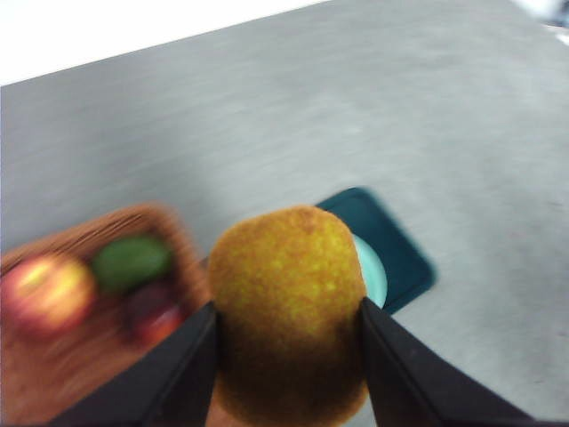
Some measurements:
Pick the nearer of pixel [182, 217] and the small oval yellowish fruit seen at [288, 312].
small oval yellowish fruit seen at [288, 312]
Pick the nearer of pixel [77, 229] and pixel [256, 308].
pixel [256, 308]
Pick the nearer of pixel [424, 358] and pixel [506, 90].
pixel [424, 358]
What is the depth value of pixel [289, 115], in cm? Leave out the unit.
60.8
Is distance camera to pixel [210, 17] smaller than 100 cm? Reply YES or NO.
YES
